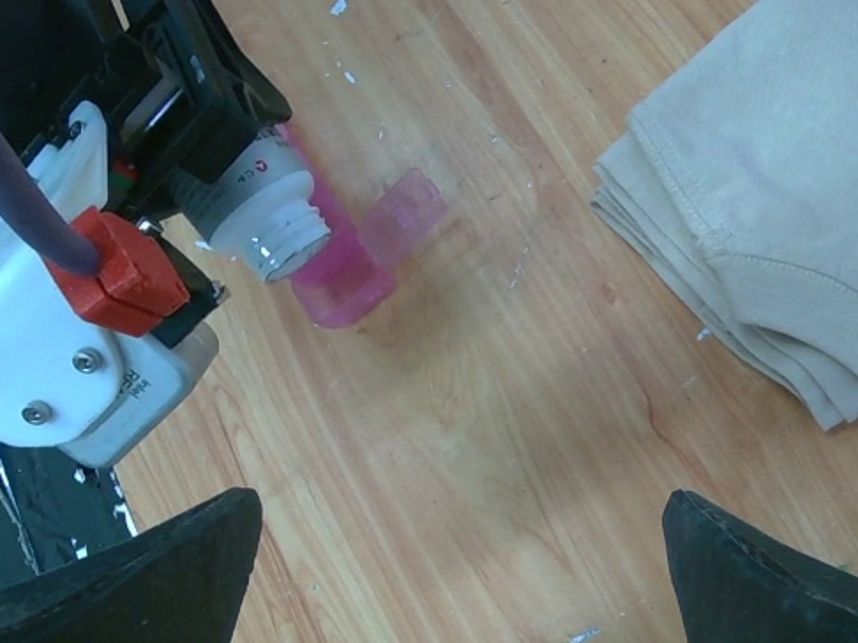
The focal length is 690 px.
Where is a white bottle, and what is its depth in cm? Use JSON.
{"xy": [253, 216], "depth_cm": 26.7}
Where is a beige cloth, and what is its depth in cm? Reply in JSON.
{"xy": [837, 184], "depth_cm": 24.6}
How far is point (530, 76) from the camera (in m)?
0.317
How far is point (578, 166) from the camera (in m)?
0.306
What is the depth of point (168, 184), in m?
0.263
